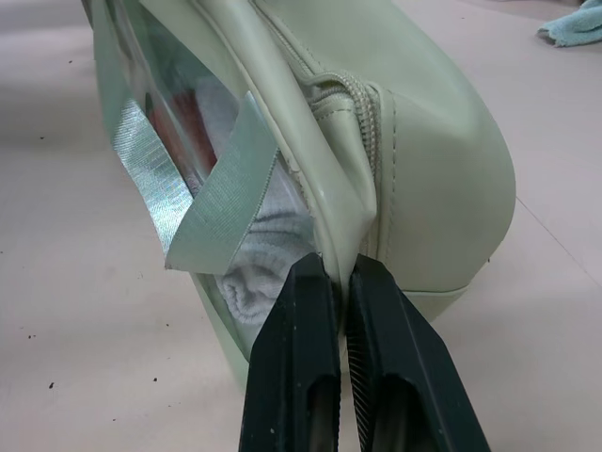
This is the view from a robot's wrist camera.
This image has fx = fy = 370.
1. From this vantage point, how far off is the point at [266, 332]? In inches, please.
2.7 in
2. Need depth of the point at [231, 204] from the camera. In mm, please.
106 mm
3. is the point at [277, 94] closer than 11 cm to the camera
yes
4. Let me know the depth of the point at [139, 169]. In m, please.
0.182 m
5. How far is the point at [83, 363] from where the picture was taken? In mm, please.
187 mm
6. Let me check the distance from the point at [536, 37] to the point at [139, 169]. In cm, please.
46.0 cm
